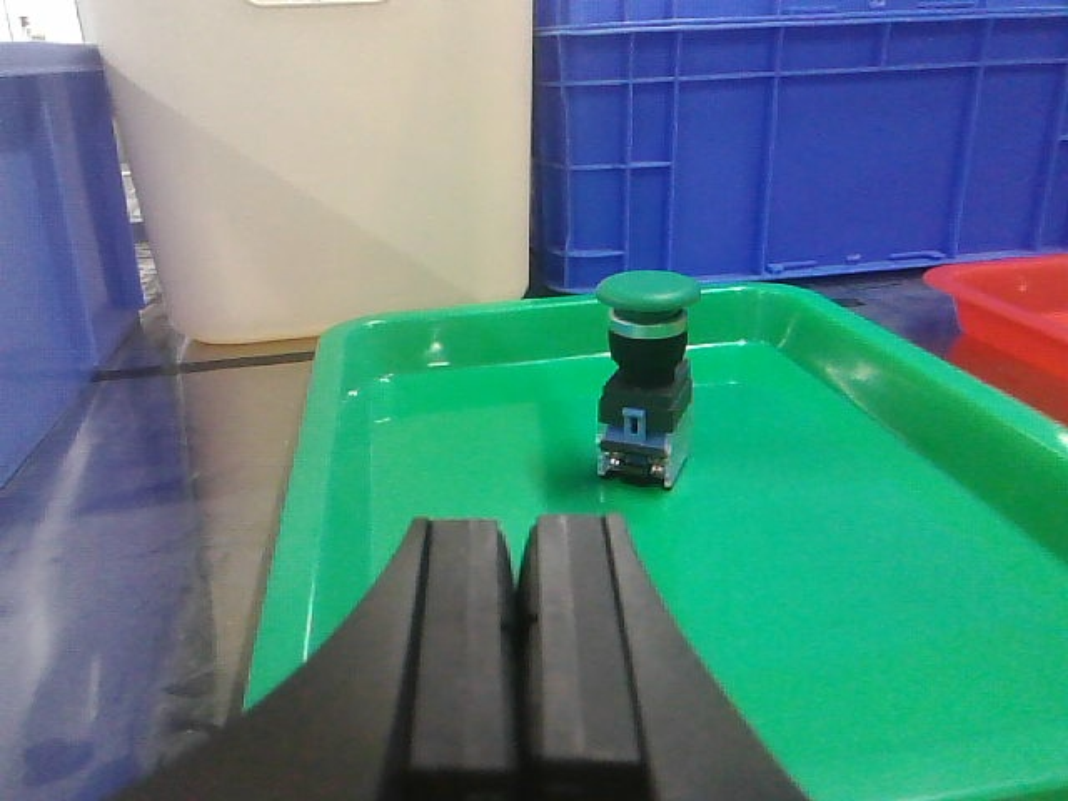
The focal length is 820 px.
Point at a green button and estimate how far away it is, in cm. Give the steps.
Position in the image: (643, 291)
Edge pixels: (596, 292), (700, 292)
Apparent size = 700 - 596 = 104 px
Real size ≈ 3.6 cm
Depth = focal length · real size / apparent size = 820 · 3.6 / 104 = 28.4 cm
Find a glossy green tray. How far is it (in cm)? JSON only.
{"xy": [855, 549], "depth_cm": 26.7}
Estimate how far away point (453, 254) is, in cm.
48.1
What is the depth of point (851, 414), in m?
0.36
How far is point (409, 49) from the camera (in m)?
0.43
